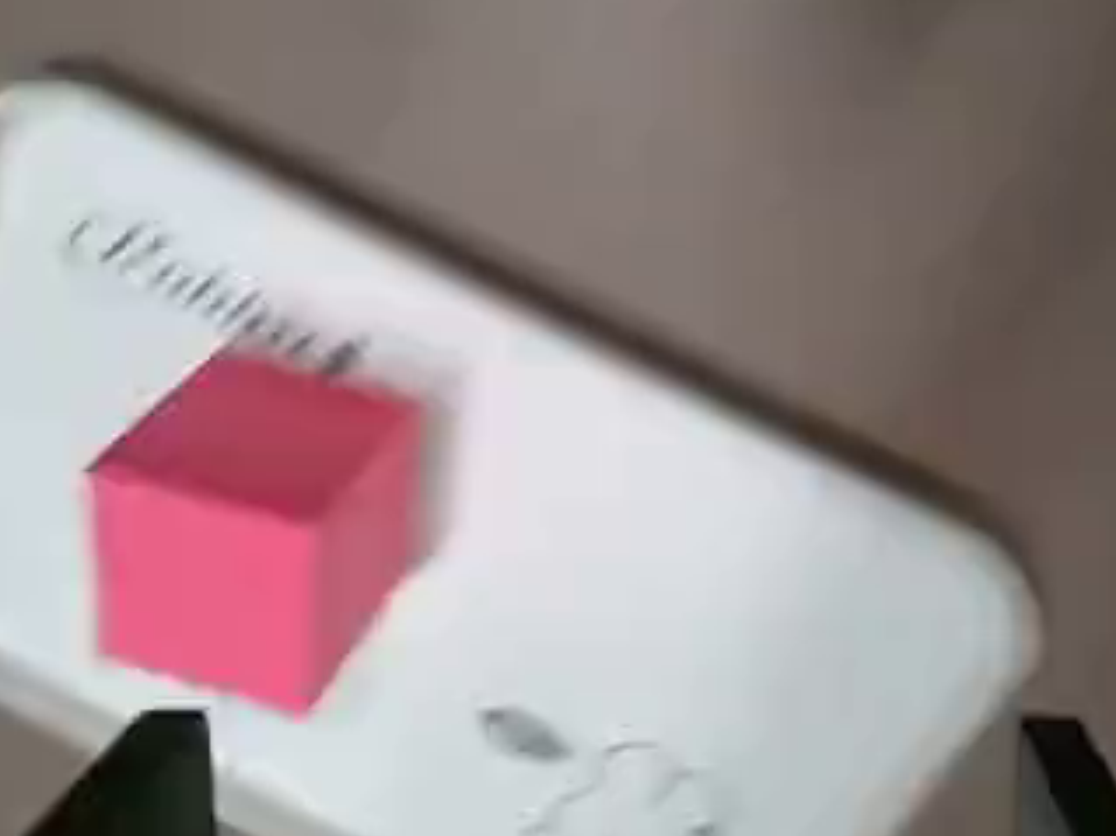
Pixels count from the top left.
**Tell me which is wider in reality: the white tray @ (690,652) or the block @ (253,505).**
white tray

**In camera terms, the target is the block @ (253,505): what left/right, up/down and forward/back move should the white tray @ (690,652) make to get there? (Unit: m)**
left: 0.104, then up: 0.052, then back: 0.064

